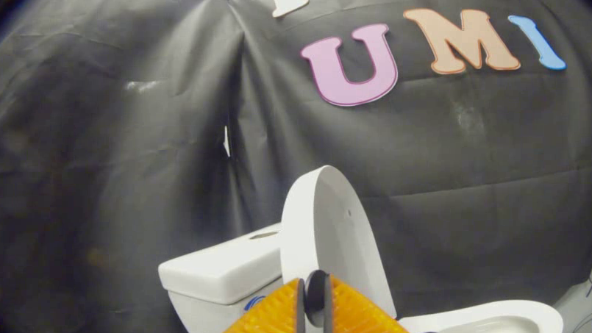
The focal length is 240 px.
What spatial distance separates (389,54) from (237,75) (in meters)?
0.53

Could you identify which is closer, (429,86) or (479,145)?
(479,145)

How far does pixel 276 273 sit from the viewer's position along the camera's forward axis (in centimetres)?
24.1

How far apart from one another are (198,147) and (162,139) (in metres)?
0.10

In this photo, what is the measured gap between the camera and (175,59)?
23.58 inches

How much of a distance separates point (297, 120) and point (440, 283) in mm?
755

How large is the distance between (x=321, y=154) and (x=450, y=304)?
0.71 m

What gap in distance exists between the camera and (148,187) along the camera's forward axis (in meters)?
0.48

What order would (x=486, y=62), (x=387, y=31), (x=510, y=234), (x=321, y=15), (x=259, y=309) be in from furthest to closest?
(x=321, y=15) → (x=387, y=31) → (x=486, y=62) → (x=510, y=234) → (x=259, y=309)

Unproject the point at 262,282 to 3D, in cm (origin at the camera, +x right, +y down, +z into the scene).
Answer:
(-3.7, 13.6, 22.1)

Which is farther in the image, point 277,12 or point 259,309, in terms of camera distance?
point 277,12

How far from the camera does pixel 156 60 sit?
56.1 centimetres

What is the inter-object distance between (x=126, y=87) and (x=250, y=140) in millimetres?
440

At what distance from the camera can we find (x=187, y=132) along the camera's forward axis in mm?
583

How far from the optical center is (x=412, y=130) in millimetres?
630

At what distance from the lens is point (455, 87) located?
57.3 cm

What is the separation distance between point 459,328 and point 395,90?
2.485 feet

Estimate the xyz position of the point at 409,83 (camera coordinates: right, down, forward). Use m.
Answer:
(0.335, -0.299, 0.637)

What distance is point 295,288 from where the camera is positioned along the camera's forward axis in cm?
11.8

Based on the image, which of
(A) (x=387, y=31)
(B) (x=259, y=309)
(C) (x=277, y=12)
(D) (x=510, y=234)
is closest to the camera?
(B) (x=259, y=309)

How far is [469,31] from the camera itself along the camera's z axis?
52.6 cm

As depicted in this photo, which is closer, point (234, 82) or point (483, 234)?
point (483, 234)

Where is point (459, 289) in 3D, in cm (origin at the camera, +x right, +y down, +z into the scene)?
(49.8, 42.4, 51.5)
